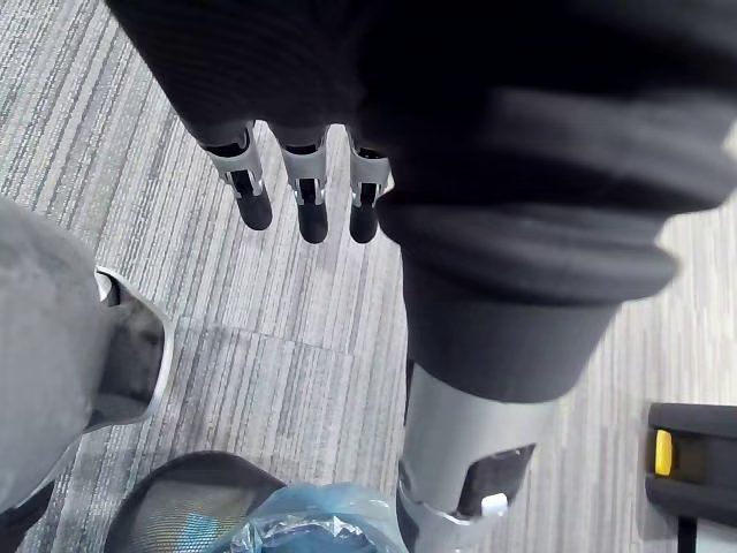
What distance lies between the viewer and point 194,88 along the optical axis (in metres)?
0.075

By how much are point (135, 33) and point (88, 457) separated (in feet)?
1.379

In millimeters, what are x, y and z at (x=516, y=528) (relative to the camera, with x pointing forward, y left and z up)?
(675, -269, -467)

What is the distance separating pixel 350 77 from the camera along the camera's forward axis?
0.196 feet

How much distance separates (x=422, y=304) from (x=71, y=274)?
0.178 metres

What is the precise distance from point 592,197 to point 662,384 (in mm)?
1440

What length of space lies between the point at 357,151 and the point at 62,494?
1.415 ft

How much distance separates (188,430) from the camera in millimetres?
383

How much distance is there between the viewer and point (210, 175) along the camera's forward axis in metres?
0.413

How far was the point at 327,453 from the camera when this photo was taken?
46.1 centimetres

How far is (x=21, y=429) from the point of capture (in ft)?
0.401

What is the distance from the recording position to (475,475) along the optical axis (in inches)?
3.16

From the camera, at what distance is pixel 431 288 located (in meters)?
0.066

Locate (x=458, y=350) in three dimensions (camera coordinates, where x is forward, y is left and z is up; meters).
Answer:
(0.068, -0.016, -0.012)

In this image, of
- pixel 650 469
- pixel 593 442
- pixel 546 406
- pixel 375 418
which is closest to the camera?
pixel 546 406

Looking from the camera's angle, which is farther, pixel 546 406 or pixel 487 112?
pixel 546 406

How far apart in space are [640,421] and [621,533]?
0.309m

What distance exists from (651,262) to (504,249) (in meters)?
0.027

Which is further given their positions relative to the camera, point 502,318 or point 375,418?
point 375,418

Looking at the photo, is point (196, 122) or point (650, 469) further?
point (650, 469)

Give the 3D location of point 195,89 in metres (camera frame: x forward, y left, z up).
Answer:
(0.075, 0.039, 0.042)

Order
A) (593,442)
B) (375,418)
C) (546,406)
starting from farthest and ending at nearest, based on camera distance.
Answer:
(593,442) → (375,418) → (546,406)

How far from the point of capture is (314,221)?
17.2 cm
